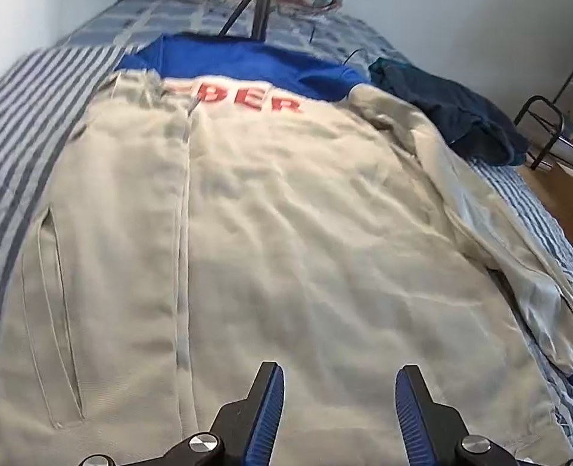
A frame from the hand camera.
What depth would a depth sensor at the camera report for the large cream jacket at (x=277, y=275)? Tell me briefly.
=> 30.4 cm from the camera.
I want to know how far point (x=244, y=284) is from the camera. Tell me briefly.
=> Approximately 29.0 cm.
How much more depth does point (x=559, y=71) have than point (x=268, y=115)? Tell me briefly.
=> Estimated 133.3 cm.
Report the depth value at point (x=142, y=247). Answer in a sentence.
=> Its depth is about 26.6 cm.
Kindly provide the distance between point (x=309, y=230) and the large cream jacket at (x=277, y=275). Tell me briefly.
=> About 6.7 cm.
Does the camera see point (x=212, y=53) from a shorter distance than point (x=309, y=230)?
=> No
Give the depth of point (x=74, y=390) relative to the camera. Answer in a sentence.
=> I'd estimate 18.1 cm.
